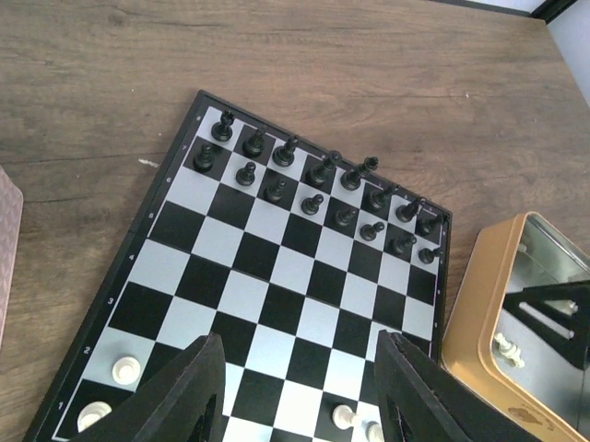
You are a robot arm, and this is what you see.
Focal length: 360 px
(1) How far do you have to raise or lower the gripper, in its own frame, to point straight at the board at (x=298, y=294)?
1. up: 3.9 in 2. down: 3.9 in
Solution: 2
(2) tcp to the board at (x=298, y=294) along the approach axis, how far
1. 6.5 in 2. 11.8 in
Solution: 1
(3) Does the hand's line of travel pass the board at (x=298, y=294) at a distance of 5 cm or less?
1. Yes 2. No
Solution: 2
